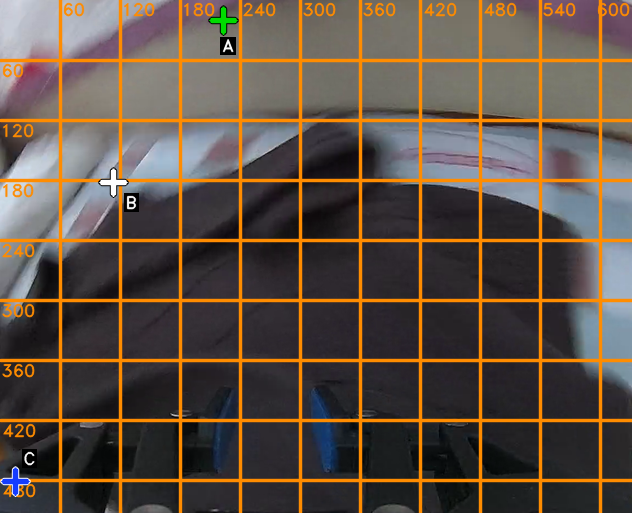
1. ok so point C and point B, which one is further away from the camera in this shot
point B
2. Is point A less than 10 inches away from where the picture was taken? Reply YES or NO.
NO
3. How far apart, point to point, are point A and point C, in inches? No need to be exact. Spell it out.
twenty-one inches
